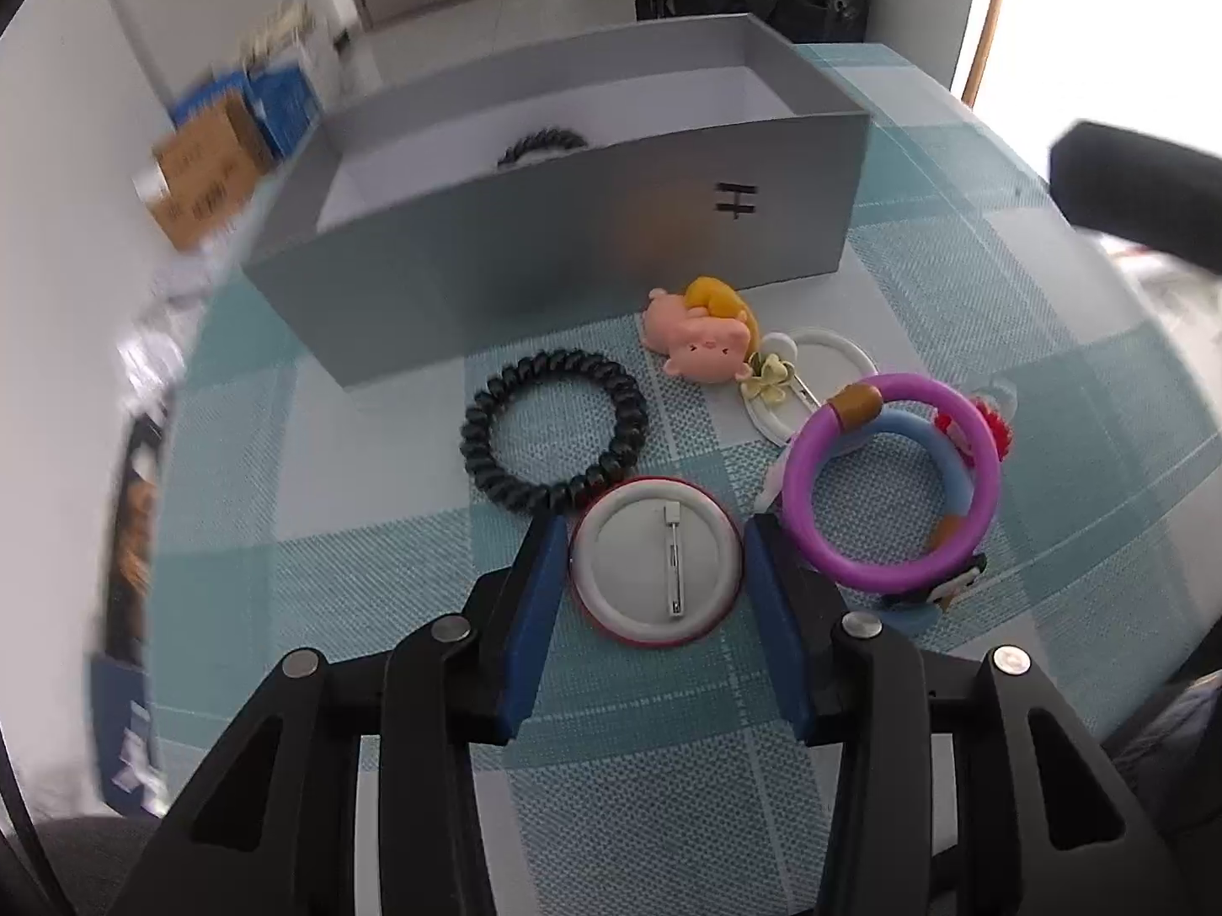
Suppose the grey box seen at x=397, y=252 exactly fills one box and the pink pig seen at x=706, y=347 exactly fills another. Which box holds the grey box seen at x=397, y=252, the smaller box or the bigger box? Answer in JSON.
=> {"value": "the bigger box"}
If a gripper carried one of them right in front of its camera, which would leave less of the scene visible, the grey box seen at x=397, y=252 or the pink pig seen at x=706, y=347? Answer in JSON.
=> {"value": "the grey box"}
